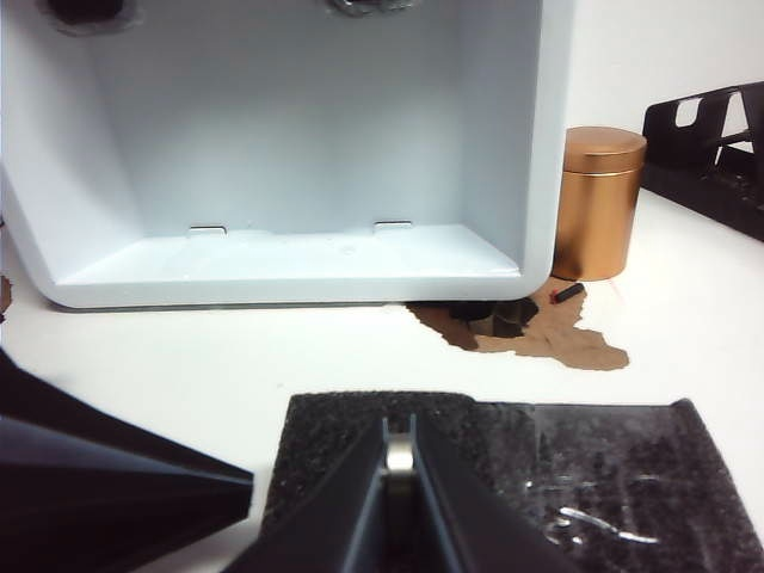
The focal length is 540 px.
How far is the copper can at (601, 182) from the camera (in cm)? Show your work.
True size ≈ 7.3 cm
Edges: (591, 280), (607, 128)
Size in pixels = √((607 - 591)² + (280 - 128)²) = 153 px
Depth = focal length × true size / size in pixels = 540 × 7.3 / 153 = 25.8 cm
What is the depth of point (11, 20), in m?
0.224
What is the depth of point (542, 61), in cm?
18.7
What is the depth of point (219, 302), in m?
0.264
